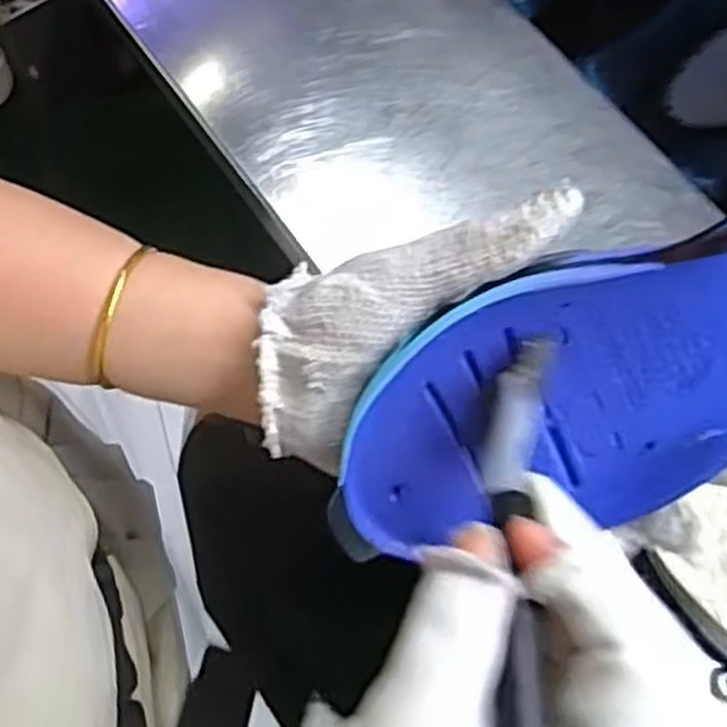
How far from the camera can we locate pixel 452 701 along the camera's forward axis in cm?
24.6

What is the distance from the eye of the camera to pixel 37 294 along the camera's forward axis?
0.333m

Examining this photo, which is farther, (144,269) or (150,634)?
(150,634)

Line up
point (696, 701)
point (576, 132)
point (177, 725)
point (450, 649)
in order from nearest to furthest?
point (450, 649) < point (177, 725) < point (696, 701) < point (576, 132)

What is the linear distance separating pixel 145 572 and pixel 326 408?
0.183m

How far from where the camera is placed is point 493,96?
0.594 metres

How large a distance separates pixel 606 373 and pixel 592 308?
2.4cm

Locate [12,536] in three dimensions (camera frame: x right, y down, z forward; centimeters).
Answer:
(-9.9, 4.8, 24.3)

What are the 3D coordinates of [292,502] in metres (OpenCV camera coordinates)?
(-0.110, 0.197, 1.322)

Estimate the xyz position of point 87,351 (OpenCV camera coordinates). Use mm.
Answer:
(-112, -5, 343)

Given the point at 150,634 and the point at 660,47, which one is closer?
the point at 150,634

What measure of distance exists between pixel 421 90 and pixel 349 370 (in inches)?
13.18

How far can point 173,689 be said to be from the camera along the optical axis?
0.446 meters

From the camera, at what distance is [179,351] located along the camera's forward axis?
33.7 cm

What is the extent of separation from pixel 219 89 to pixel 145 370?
0.316 meters

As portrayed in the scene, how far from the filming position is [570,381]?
0.312 meters

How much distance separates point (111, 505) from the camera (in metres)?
0.451

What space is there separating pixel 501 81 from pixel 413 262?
34.5cm

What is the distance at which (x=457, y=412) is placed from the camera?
0.321m

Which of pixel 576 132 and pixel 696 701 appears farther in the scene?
pixel 576 132

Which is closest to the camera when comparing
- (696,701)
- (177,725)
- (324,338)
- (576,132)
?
(324,338)

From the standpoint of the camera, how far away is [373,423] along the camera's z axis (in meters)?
0.325

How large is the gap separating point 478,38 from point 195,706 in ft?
1.503
